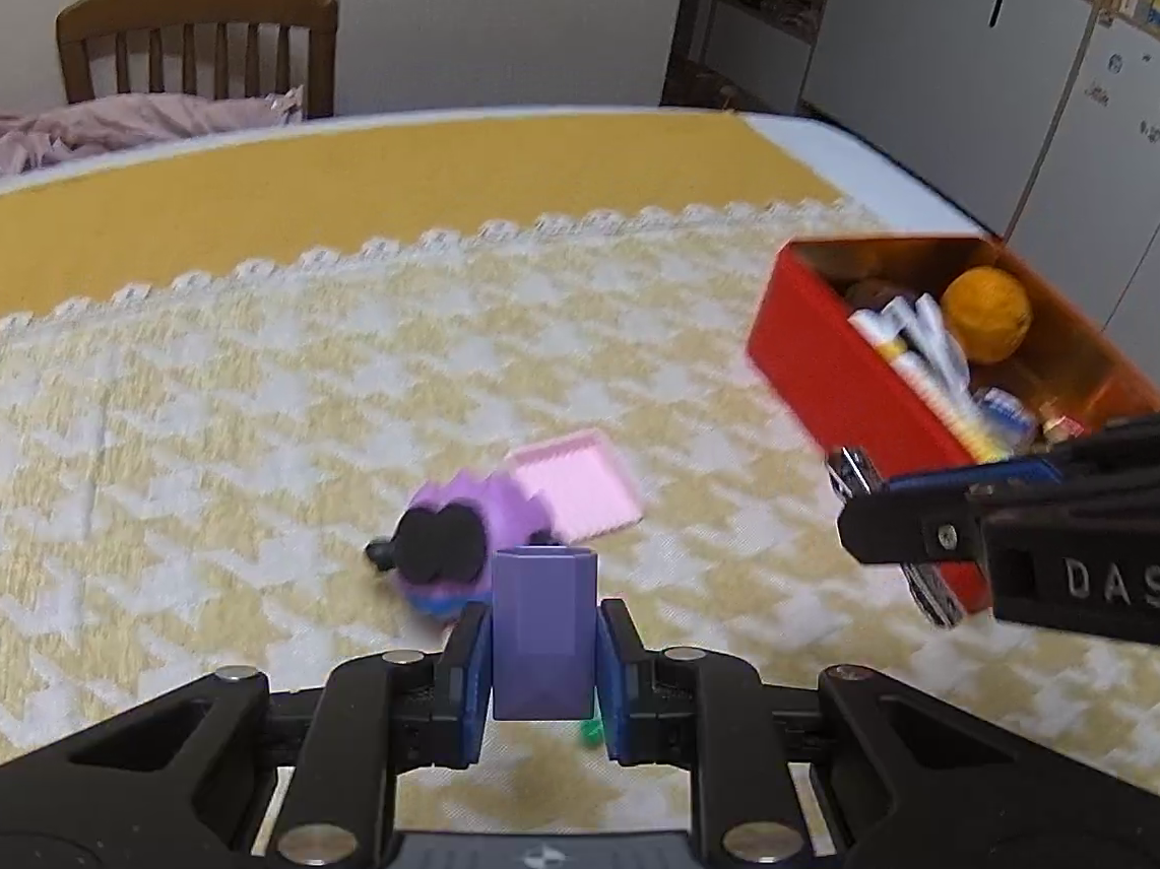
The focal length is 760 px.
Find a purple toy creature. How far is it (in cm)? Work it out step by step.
Position in the image: (438, 552)
Edges: (399, 589), (521, 488)
Size in pixels = √((521 - 399)² + (589 - 488)²) = 158 px
True size ≈ 4.9 cm
Depth = focal length · true size / size in pixels = 760 · 4.9 / 158 = 23.6 cm
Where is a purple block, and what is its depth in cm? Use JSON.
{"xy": [545, 589], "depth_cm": 14.2}
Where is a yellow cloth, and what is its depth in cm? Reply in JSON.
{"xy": [26, 250], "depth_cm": 38.2}
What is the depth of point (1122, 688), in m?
0.25
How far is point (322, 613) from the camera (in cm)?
24.9
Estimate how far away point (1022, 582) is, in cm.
11.0
